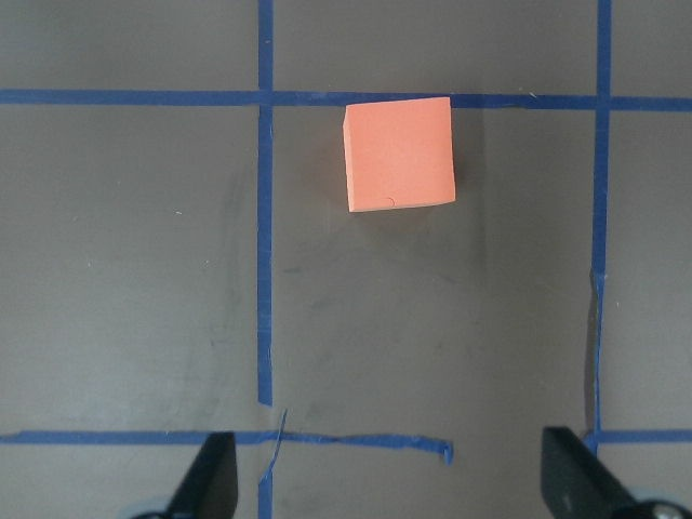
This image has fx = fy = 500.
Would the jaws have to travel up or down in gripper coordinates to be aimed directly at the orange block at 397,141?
up

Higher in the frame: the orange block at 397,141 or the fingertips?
the orange block at 397,141

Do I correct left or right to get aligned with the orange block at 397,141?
right

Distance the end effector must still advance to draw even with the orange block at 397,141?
~0.141 m

